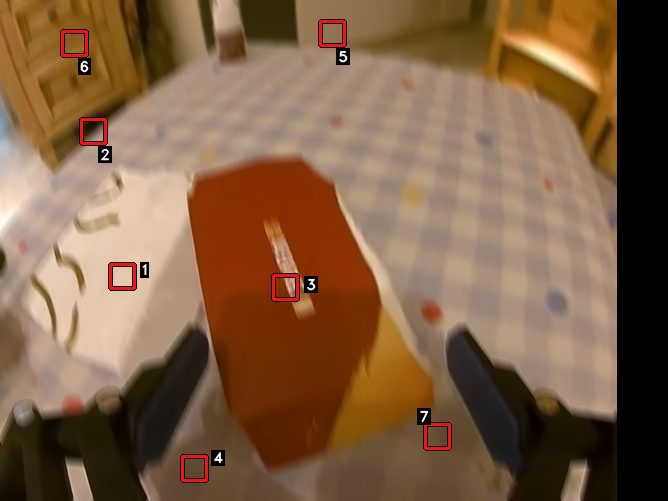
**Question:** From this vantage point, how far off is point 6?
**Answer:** I'd estimate 69.5 centimeters.

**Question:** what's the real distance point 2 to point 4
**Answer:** About 140.9 centimeters apart.

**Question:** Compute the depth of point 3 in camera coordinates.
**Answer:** Looks like 14.0 centimeters.

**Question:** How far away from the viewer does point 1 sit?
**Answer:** It's 15.8 centimeters away.

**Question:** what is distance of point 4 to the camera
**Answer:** 10.3 centimeters or so.

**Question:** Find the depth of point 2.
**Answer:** Roughly 109.4 centimeters from the viewpoint.

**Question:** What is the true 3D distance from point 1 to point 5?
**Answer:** My estimate is 137.2 centimeters.

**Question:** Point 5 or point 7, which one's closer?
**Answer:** Point 7 is closest.

